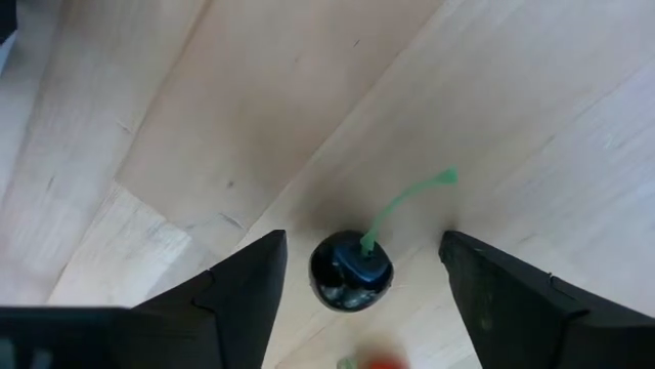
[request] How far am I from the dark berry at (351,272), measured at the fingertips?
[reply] 0.011 meters
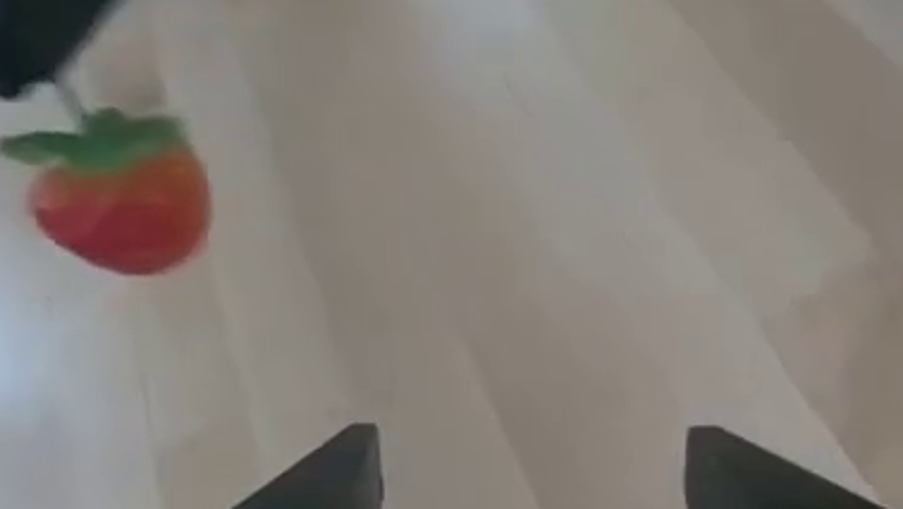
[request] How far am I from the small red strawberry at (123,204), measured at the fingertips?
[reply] 0.077 meters
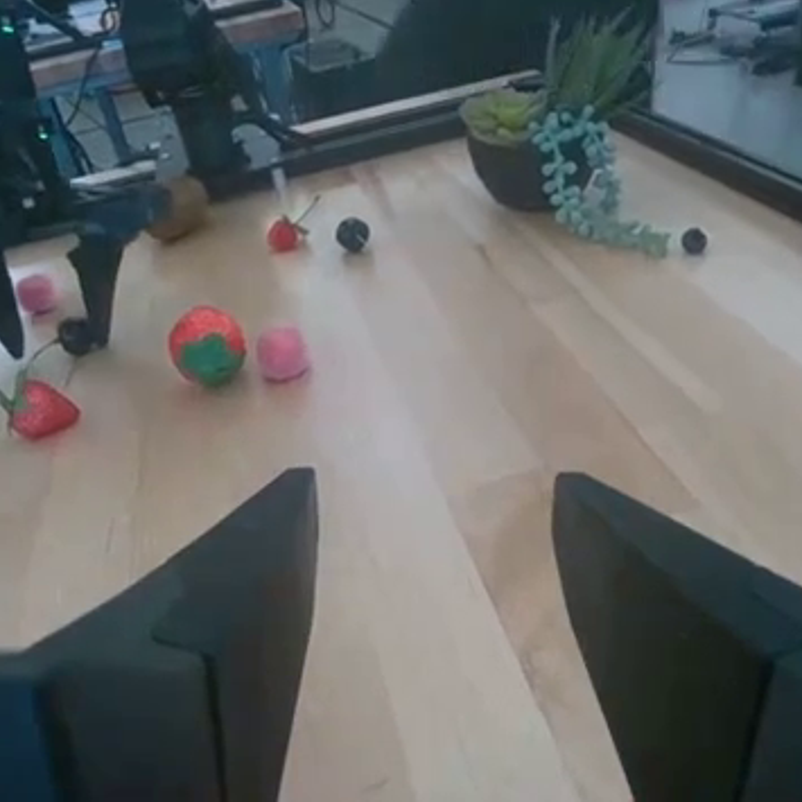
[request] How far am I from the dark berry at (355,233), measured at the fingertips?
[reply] 0.442 meters
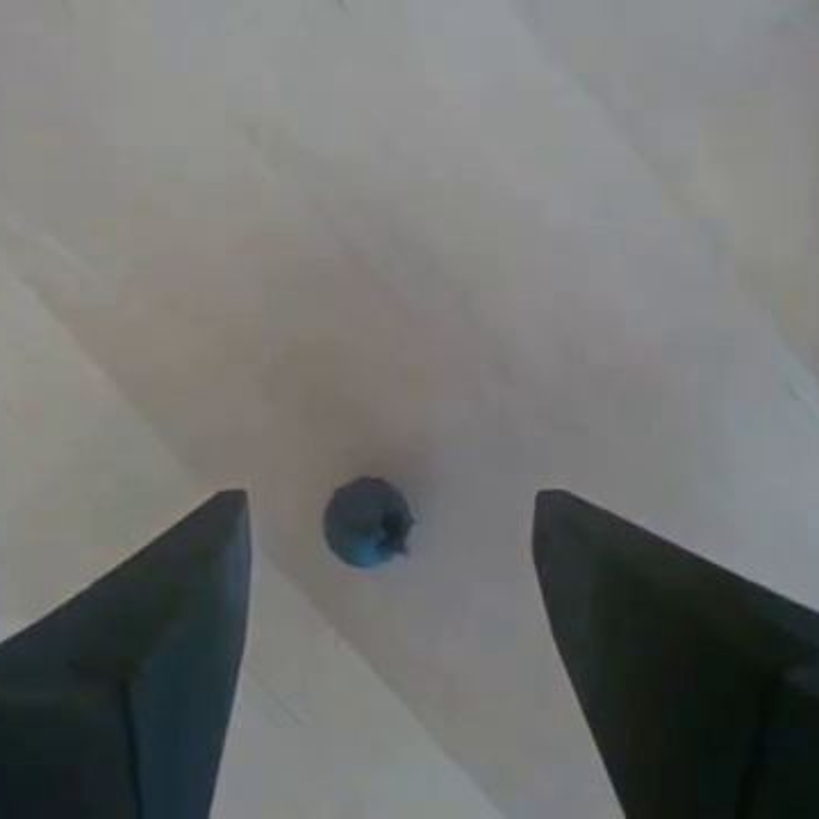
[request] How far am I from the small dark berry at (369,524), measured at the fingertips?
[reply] 0.017 meters
